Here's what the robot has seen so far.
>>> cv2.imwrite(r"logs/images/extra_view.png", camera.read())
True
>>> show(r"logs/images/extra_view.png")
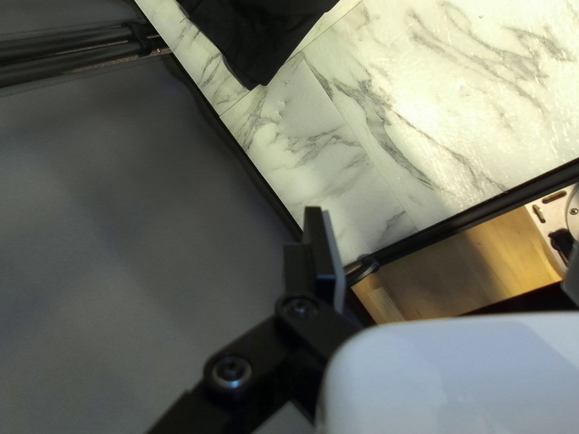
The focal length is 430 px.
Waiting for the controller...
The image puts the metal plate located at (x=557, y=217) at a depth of 23.5 inches.
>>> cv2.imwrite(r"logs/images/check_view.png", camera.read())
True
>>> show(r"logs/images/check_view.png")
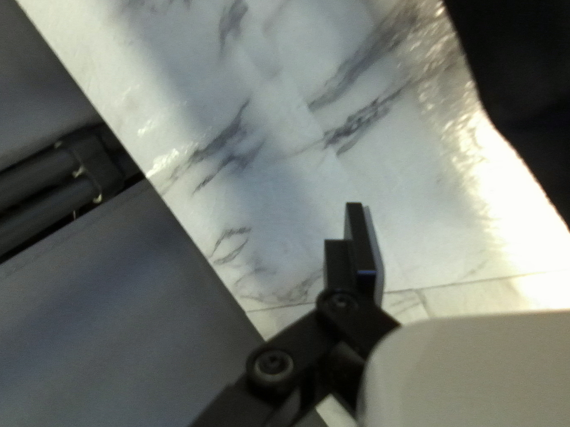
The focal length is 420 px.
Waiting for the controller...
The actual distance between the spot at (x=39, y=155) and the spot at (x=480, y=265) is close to 11.1 inches.
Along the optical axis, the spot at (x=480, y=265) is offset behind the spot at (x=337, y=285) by 3.9 inches.
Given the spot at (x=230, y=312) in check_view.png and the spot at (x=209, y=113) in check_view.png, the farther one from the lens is the spot at (x=230, y=312) in check_view.png.
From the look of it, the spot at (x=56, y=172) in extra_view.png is 16.9 inches from the camera.
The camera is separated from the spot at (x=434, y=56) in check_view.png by 6.8 inches.
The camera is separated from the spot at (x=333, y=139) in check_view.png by 8.6 inches.
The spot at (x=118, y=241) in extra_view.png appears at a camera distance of 17.6 inches.
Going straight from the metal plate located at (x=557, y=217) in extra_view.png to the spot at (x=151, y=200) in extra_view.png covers 20.5 inches.
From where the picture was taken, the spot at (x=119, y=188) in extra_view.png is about 19.0 inches away.
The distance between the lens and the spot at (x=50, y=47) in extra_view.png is 19.4 inches.
